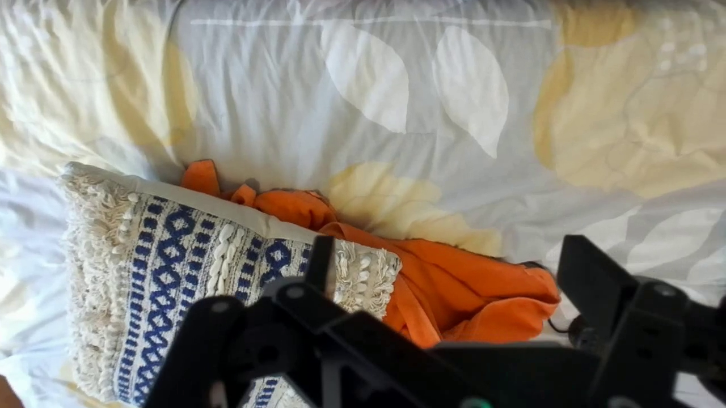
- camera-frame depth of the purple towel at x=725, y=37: no purple towel visible
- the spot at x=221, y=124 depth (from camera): 61.9 cm
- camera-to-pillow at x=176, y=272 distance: 59.7 cm
